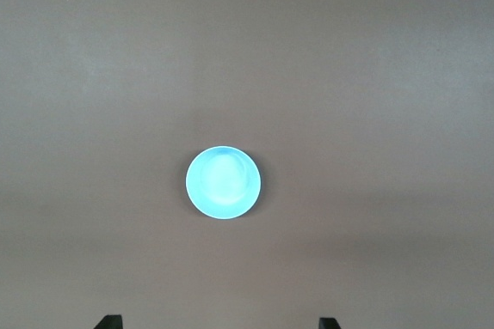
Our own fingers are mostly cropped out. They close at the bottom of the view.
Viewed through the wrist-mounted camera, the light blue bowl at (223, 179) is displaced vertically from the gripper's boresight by 54 mm up.
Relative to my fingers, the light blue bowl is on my left.
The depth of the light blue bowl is 581 mm.
